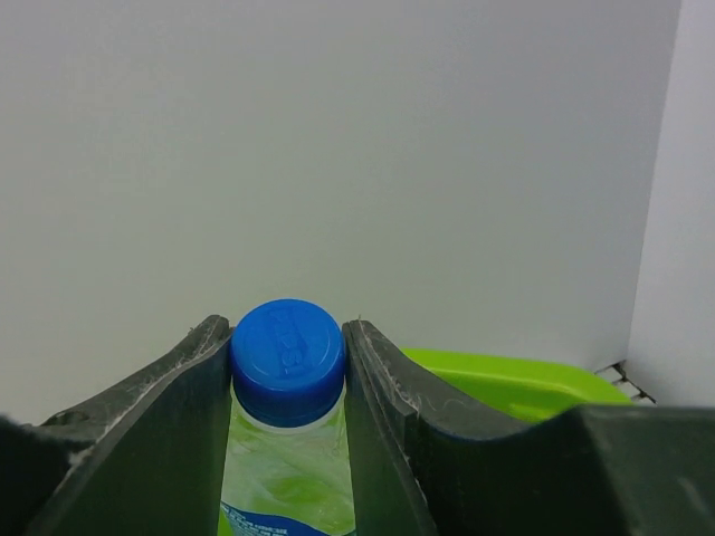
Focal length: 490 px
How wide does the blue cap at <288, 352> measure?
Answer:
Approx. 27 mm
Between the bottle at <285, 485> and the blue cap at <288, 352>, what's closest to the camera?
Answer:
The blue cap
